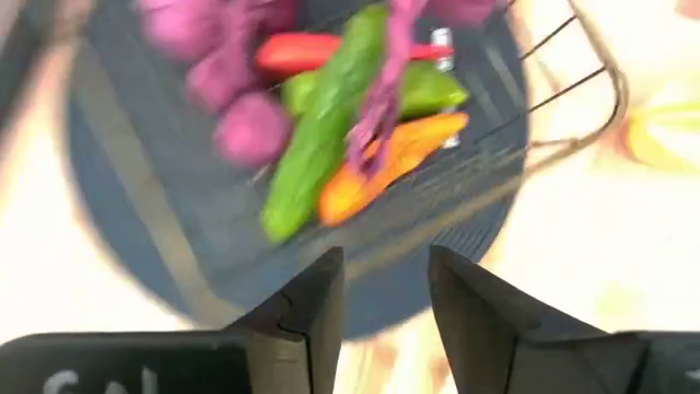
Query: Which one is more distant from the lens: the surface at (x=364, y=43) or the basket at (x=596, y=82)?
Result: basket at (x=596, y=82)
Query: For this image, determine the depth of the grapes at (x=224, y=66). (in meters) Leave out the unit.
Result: 0.23
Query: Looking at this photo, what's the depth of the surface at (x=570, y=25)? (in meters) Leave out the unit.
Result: 0.29
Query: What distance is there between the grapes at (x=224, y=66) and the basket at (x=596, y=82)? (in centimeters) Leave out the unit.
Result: 29
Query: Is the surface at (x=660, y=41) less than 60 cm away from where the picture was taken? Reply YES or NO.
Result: YES
